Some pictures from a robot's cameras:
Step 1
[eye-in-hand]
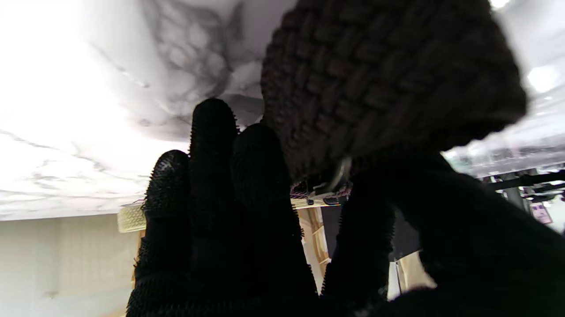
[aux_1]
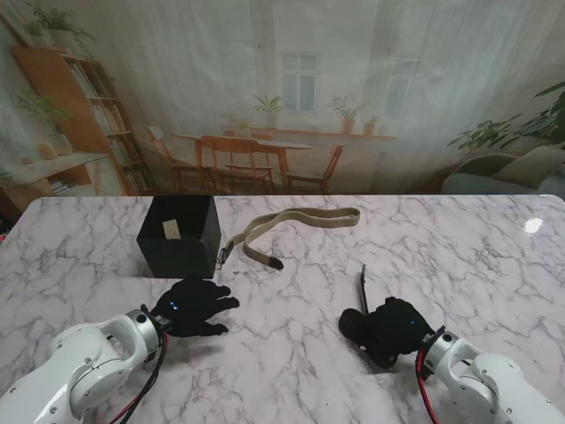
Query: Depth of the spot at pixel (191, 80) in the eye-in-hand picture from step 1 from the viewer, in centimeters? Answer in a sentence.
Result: It's roughly 7.9 cm from the lens.
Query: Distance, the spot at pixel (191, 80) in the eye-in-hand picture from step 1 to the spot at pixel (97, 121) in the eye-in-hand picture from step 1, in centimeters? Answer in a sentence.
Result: That's roughly 5.1 cm.
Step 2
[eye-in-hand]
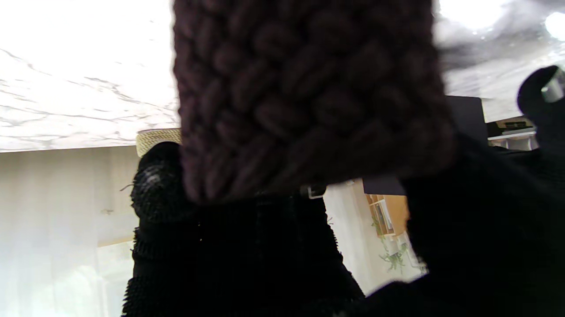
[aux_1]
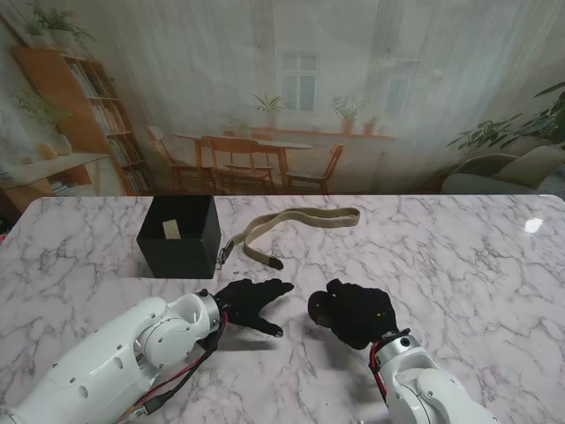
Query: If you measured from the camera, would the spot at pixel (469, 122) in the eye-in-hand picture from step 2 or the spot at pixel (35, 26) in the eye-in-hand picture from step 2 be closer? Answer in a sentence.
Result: The spot at pixel (35, 26) in the eye-in-hand picture from step 2 is nearer.
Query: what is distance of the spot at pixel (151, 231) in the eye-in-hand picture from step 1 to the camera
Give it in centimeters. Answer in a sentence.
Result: It's roughly 10.2 cm from the lens.
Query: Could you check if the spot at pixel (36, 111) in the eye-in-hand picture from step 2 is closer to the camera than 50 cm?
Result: Yes
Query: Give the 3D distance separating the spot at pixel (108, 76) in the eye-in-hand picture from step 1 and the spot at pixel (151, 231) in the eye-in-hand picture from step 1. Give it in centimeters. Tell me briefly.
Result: Best guess: 6.3 cm.
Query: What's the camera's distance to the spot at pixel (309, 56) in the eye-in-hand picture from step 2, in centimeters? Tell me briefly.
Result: About 5.1 cm.
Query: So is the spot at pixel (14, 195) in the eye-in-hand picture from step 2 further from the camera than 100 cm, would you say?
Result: No
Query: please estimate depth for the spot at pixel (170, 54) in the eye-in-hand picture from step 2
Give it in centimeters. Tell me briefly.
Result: Around 16.2 cm.
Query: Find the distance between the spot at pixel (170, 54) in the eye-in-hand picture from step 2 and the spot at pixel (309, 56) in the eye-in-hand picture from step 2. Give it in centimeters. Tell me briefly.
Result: Roughly 14.5 cm.
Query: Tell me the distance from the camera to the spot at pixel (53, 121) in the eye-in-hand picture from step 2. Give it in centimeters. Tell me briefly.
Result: Somewhere near 26.5 cm.
